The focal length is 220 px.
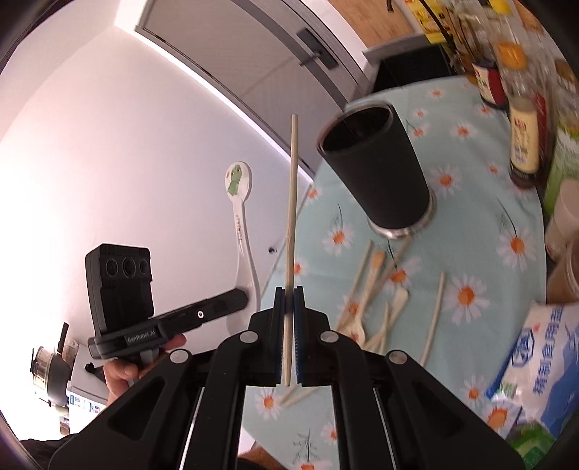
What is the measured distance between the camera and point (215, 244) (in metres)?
1.482

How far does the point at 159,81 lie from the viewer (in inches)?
41.21

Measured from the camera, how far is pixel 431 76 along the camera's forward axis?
60.8 centimetres

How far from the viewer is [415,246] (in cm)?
27.4

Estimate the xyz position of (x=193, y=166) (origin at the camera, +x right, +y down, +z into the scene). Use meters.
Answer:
(-0.625, -0.490, 1.326)

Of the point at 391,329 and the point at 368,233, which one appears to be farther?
the point at 368,233

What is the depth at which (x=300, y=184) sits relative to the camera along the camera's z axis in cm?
197.1

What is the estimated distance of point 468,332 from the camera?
0.561 ft

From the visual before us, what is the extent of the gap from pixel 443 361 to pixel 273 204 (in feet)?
5.562

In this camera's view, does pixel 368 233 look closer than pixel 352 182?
No

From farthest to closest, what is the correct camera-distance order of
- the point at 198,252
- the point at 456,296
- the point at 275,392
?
1. the point at 198,252
2. the point at 275,392
3. the point at 456,296

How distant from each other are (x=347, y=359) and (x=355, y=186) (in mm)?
222

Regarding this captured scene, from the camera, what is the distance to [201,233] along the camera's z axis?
1.407 metres

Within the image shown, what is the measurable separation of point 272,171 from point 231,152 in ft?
1.265

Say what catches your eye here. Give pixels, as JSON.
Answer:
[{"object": "pale wooden chopstick", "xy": [292, 217]}]

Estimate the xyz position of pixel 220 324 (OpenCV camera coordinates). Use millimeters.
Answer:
(-491, 618, 1507)

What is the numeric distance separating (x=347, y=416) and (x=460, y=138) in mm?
447

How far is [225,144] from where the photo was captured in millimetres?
1459
